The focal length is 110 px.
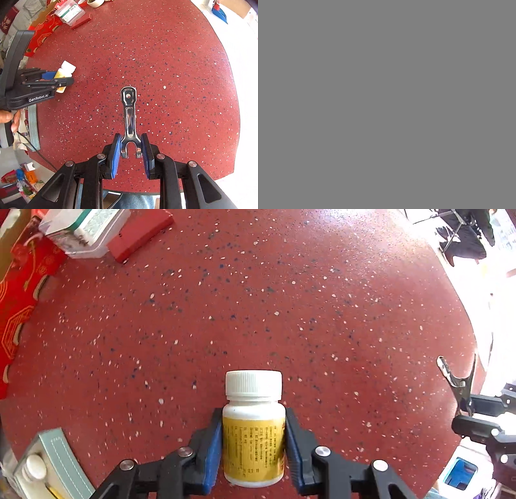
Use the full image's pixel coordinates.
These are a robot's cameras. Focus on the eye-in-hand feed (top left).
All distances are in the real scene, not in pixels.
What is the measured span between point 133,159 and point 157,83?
0.14m

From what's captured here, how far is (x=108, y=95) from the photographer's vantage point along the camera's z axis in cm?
18.4

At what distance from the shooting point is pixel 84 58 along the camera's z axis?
204mm

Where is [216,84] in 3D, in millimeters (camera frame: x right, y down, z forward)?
(150, -37, 132)

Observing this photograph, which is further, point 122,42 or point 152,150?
point 122,42

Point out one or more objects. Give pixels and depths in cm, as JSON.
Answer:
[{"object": "shiny metal clip", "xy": [129, 115], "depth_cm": 11.1}]

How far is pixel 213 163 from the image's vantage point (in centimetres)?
12.3

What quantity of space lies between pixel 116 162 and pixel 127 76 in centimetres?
13.7

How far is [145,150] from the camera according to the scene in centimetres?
8.3

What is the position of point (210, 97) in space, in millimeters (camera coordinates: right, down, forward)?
(134, -14, 136)

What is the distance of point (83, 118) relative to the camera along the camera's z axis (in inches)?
7.73

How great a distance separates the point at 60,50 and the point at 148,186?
412mm

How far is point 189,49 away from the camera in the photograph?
14.7 cm

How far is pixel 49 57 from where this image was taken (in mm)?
252

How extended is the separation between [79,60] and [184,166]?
0.26 metres

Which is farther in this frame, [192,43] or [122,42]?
[122,42]

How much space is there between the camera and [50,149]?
229 mm

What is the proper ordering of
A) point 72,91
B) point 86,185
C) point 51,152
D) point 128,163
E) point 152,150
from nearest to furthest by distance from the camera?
point 86,185, point 152,150, point 128,163, point 72,91, point 51,152
